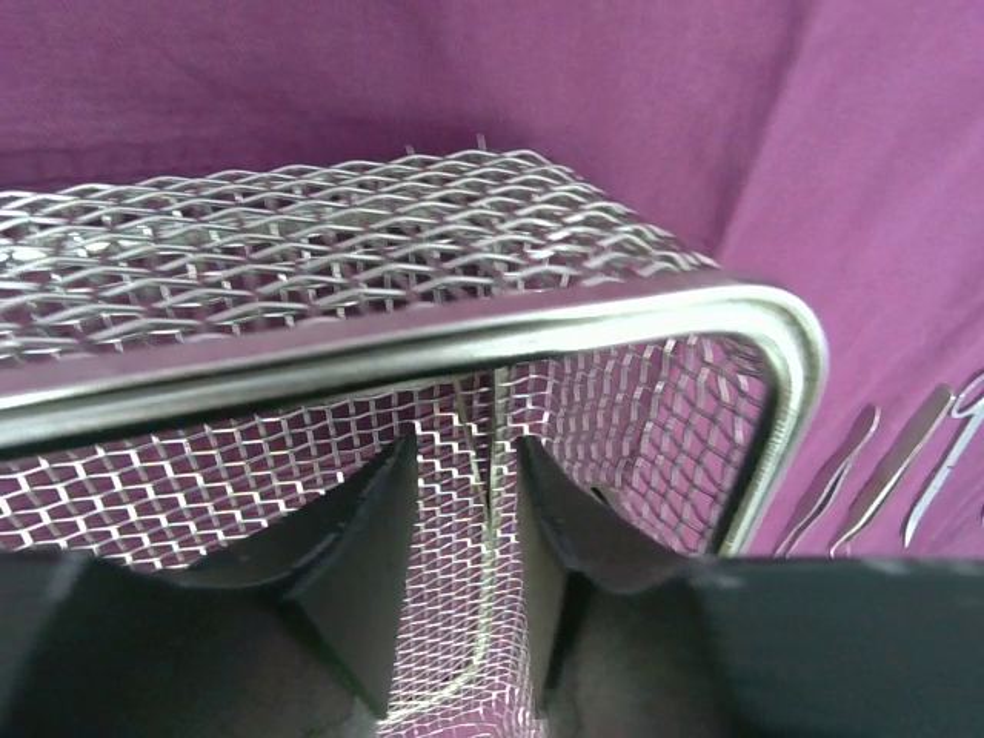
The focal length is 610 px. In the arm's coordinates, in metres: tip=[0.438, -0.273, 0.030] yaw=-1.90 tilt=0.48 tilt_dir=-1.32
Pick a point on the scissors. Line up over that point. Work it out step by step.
Scissors: at (969, 411)
Spot straight below the gripper: (453, 418)
Offset right in the image: about 0.254 m
Offset up in the image: about -0.079 m
Image right, in the arm's axes = (cos(yaw), sin(yaw)) = (cos(-1.90), sin(-1.90)) = (-0.323, -0.946)
Image up, in the arm's axes = (-sin(yaw), cos(yaw)) = (0.946, -0.323)
Move = offset right * image right + offset up * image up = 0.254 * (-0.323, -0.946) + (-0.079) * (0.946, -0.323) = (-0.157, -0.215) m
Goal = tip + move = (0.438, -0.273) + (-0.157, -0.215) = (0.281, -0.488) m
Distance to move = sqrt((-0.157)^2 + (-0.215)^2) = 0.266 m
Lined up before moving (within 0.02 m)? 0.266 >= 0.02, so no
